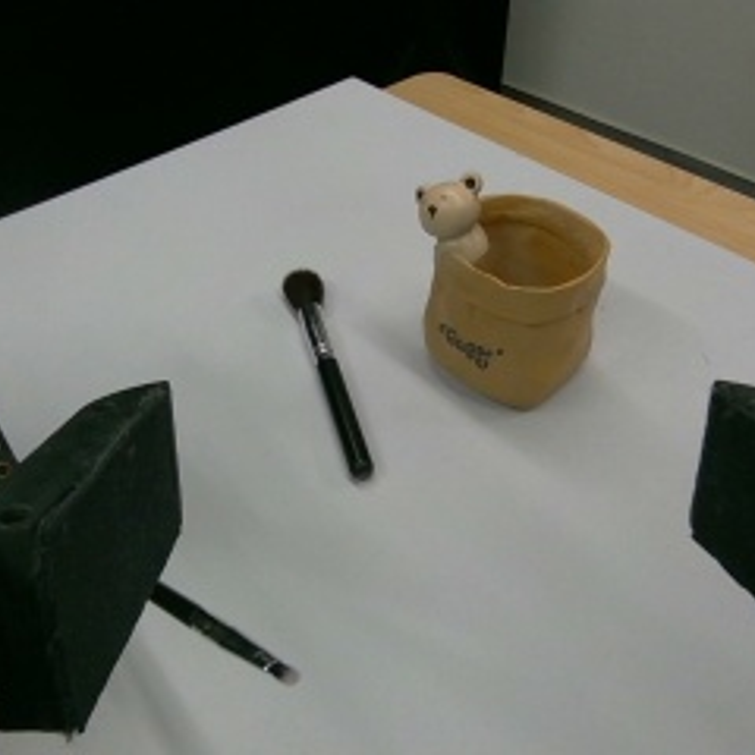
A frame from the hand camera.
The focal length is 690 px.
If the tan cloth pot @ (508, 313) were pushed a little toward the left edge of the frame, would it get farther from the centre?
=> No
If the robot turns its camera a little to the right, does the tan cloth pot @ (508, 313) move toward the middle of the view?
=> Yes
